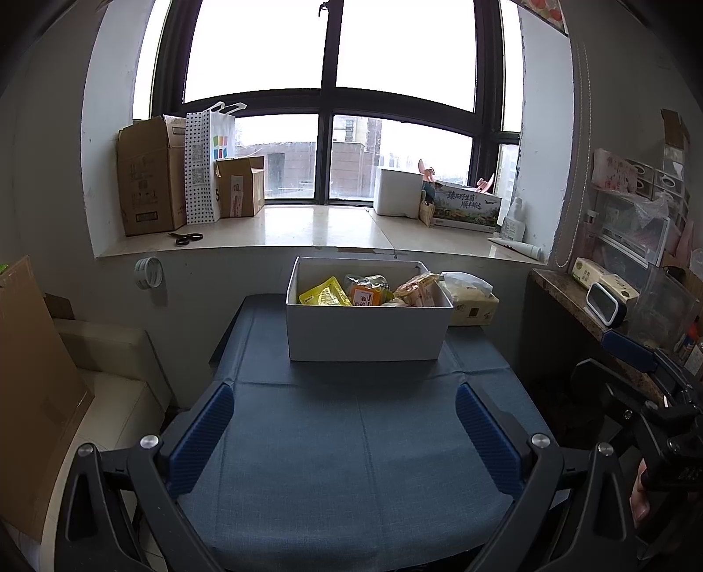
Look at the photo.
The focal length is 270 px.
Query: What distance is point [411, 342] from the camera at? [centimetres]
Result: 47.5
Query: Compute the depth of point [343, 139] in camera coordinates. [centimetres]
Result: 98.7
Query: How far does the camera sit from point [372, 171]? [centimetres]
Result: 107.7
Query: Point [539, 395] — depth? [centimetres]
Result: 97.1
Query: Which object lies further away from the lens, point [506, 365] or point [384, 149]?
Result: point [384, 149]
Query: I want to know how far point [401, 156] is from the camera. [centimetres]
Result: 104.7
Query: Let me check the distance from point [384, 149] to point [372, 171]. [centimetres]
Result: 11.5
